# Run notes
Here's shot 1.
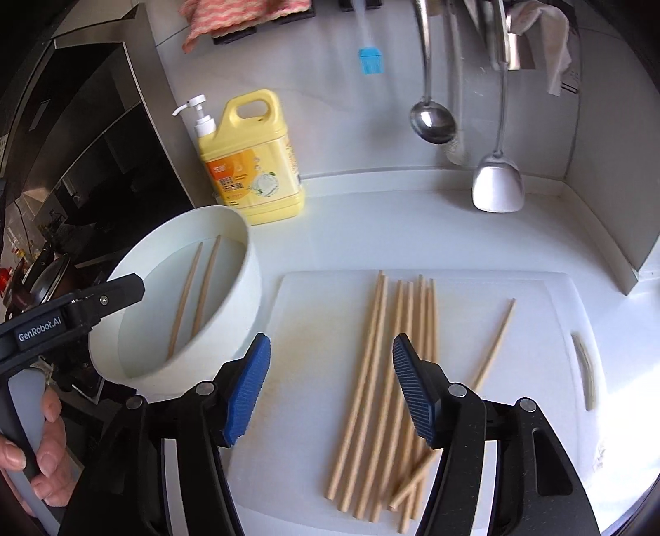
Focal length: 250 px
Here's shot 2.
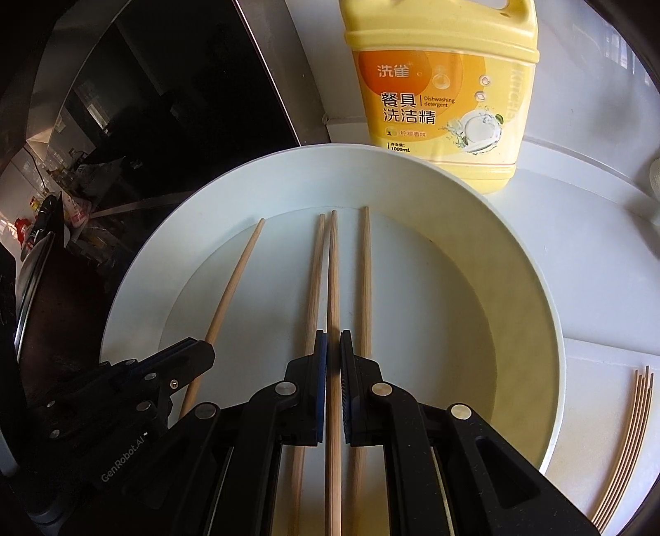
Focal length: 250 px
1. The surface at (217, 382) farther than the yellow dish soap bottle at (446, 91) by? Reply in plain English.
Something like 1.5 in.
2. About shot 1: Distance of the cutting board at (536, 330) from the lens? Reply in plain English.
Its depth is about 7.9 in.
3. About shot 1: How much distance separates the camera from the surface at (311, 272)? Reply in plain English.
12.3 in, roughly.
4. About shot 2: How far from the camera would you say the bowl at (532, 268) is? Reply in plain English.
3.5 in from the camera.
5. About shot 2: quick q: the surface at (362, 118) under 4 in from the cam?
No
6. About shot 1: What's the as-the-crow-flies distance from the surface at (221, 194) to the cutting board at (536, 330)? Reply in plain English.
My estimate is 18.8 in.
